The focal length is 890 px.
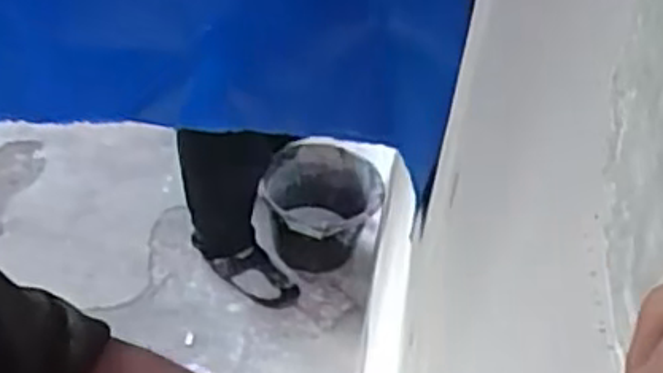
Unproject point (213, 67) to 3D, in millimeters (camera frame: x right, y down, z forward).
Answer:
(-143, -145, 1072)

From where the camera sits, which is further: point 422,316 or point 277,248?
point 277,248

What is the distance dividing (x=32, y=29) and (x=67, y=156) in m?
1.063

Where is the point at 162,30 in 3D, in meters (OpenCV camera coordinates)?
(-0.204, -0.188, 1.060)

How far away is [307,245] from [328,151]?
0.220 m

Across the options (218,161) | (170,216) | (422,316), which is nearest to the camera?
(422,316)

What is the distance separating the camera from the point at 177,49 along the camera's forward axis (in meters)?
1.068

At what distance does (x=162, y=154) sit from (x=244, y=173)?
1.217 ft

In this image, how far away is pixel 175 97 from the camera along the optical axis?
109.0 cm

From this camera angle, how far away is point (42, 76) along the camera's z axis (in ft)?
3.643

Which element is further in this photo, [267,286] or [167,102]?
[267,286]

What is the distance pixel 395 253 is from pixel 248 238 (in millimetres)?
360

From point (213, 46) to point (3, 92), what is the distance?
29.5 centimetres

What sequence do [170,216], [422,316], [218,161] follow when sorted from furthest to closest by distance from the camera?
[170,216], [218,161], [422,316]

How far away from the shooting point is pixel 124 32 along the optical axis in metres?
1.069

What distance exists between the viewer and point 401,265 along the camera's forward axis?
1672 millimetres

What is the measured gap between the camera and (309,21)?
104.6 cm

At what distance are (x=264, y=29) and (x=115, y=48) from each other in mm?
191

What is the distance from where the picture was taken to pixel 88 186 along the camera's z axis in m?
2.082

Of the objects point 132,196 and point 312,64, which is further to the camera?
point 132,196

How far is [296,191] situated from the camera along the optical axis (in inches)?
79.57

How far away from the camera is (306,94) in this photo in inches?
42.28

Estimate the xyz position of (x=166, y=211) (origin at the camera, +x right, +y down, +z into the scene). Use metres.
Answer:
(-0.374, 0.058, 2.001)
